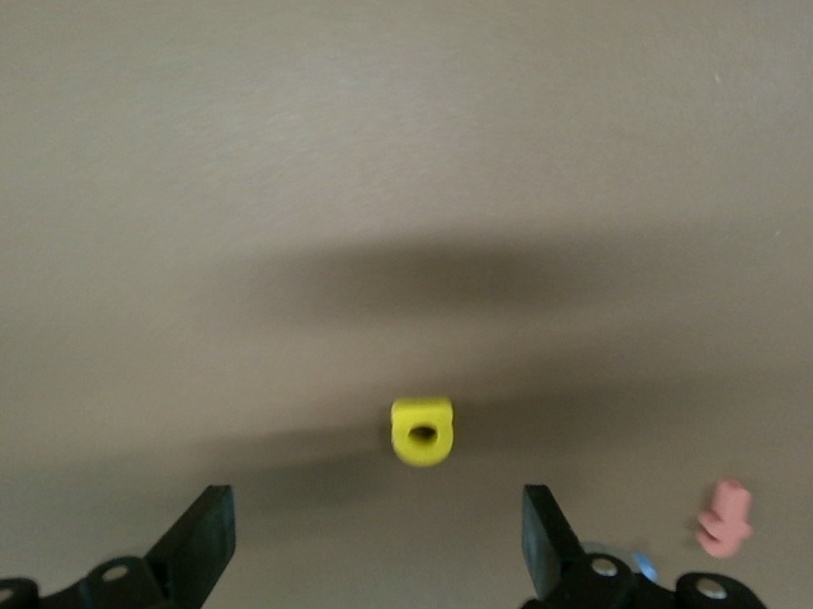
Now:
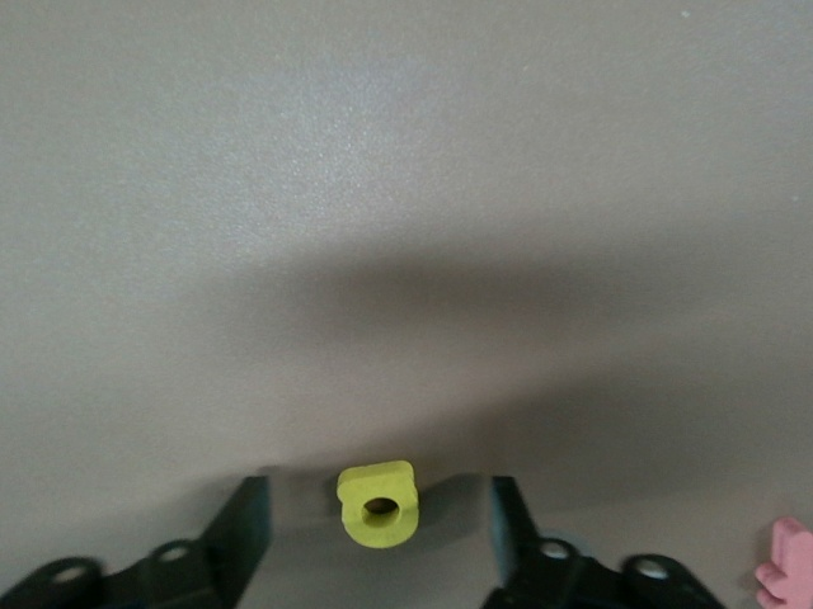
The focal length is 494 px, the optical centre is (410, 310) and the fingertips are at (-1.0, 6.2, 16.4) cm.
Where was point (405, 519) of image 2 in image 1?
[442, 443]
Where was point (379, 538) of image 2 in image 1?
[420, 458]
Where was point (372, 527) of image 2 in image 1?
[415, 447]
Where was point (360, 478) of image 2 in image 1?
[411, 408]
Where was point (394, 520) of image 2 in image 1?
[433, 443]
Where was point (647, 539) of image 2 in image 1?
[619, 485]
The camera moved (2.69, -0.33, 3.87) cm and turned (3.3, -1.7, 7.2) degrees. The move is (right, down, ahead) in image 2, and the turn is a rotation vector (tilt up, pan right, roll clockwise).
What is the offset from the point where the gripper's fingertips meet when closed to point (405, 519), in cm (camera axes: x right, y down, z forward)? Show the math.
Match in image 1: (442, 443)
Lens distortion: small
Without the rotation = (442, 443) rotated by (-3.3, 1.7, -7.2) degrees = (476, 468)
Shift in x = 476 - 405 = 71 px
Pixels from centre = 476 - 410 = 66 px
Depth = (focal length × move right - pixels from centre × move ahead) / shift = (494 × 2.69 - 66 × 3.87) / 71 = (1328.86 - 255.42) / 71 = 1073.44 / 71 = 15.1 cm
Right of the camera = (x - centre x) × depth / focal length = (405 - 410) × 15.1 / 494 = -0.2 cm
Down from the camera = (y - centre y) × depth / focal length = (519 - 310) × 15.1 / 494 = 6.4 cm
From the fingertips = (right, down, depth) - fingertips = (-0.2, 6.4, 15.1) - (-1.0, 6.2, 16.4) = (0.8, 0.2, -1.3) cm
Between the fingers? yes
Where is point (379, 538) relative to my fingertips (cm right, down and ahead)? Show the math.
Match in image 1: (420, 458)
Lens distortion: small
Without the rotation = (420, 458) rotated by (-3.3, 1.7, -7.2) degrees = (456, 486)
Shift in x = 456 - 379 = 77 px
Pixels from centre = 456 - 410 = 46 px
Depth = (focal length × move right - pixels from centre × move ahead) / shift = (494 × 2.69 - 46 × 3.87) / 77 = (1328.86 - 178.02) / 77 = 1150.84 / 77 = 14.9 cm
Right of the camera = (x - centre x) × depth / focal length = (379 - 410) × 14.9 / 494 = -0.9 cm
Down from the camera = (y - centre y) × depth / focal length = (538 - 310) × 14.9 / 494 = 6.9 cm
From the fingertips = (right, down, depth) - fingertips = (-0.9, 6.9, 14.9) - (-1.0, 6.2, 16.4) = (0.1, 0.7, -1.5) cm
Between the fingers? yes
